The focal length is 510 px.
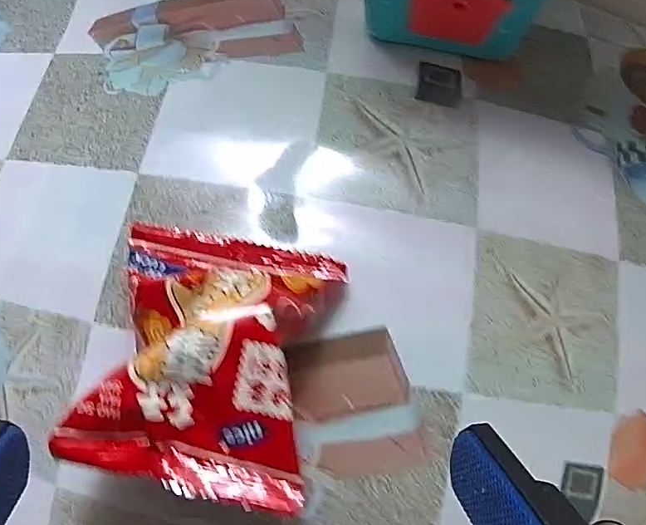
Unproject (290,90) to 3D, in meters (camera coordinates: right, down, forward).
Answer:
(-0.012, -0.071, 0.204)

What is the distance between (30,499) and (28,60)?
0.201 metres

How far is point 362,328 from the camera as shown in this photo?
0.173m

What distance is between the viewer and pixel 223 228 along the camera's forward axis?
183 mm

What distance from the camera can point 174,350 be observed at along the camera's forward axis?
125 mm

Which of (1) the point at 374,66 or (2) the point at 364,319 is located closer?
(2) the point at 364,319

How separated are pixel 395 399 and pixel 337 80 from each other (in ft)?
0.424

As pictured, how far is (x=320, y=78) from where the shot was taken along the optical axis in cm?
20.7

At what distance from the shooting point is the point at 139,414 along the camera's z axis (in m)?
0.123

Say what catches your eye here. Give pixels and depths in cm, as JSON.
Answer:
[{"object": "red snack packet", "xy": [207, 367], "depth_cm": 12.6}, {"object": "table", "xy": [560, 288], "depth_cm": 18.2}]

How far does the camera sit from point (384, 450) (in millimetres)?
161

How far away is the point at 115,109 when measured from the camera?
19.8 centimetres

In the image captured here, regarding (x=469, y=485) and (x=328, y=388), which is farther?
(x=328, y=388)

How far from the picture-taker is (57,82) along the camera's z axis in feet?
0.664

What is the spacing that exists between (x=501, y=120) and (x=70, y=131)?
0.184m

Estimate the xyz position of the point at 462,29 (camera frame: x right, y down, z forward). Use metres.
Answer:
(0.062, -0.097, 0.194)

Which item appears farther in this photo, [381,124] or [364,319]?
[381,124]

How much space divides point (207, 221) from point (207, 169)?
0.022m
